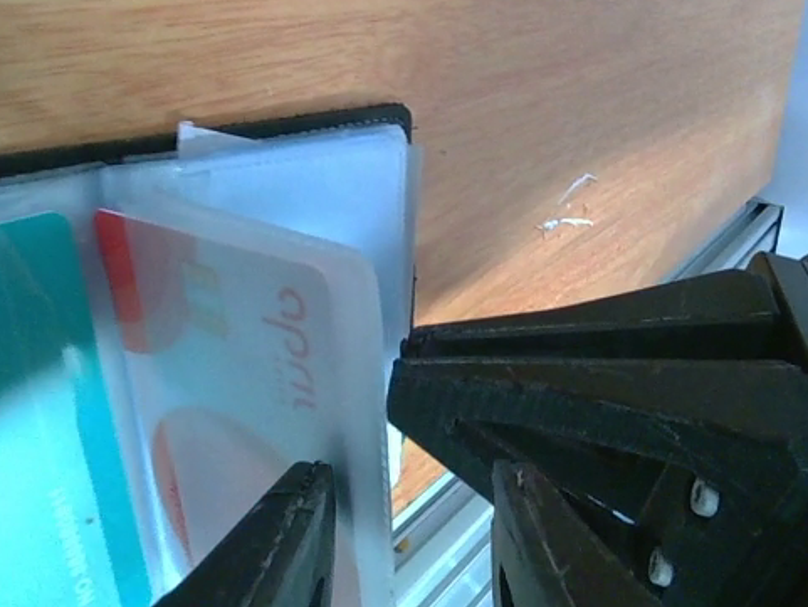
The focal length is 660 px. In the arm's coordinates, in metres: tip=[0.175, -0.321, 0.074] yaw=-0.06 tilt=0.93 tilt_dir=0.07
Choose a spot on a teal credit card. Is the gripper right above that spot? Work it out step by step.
Teal credit card: pixel (9, 548)
Spot straight below the gripper: (162, 365)
Gap right in the image ≈ -0.035 m
Gap up in the image ≈ -0.016 m
Image right, in the arm's axes = (cos(yaw), sin(yaw)) = (cos(-0.06), sin(-0.06)) = (0.998, -0.060)
Image up, in the arm's axes = (-sin(yaw), cos(yaw)) = (0.060, 0.998)
Move = gap right × image right + gap up × image up = -0.035 × (0.998, -0.060) + (-0.016) × (0.060, 0.998) = (-0.036, -0.014) m
Goal = tip + move = (0.175, -0.321) + (-0.036, -0.014) = (0.139, -0.335) m
Length of the move = √((-0.036)² + (-0.014)²) = 0.039 m
Lined up (within 0.02 m)? 0.039 ≥ 0.02, so no
